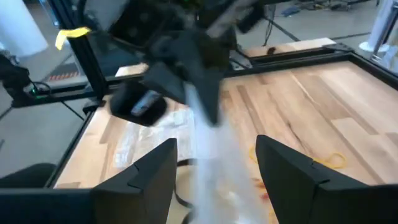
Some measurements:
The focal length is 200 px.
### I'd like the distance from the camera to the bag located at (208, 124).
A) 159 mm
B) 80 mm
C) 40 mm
A

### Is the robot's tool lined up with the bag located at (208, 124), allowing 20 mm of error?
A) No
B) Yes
B

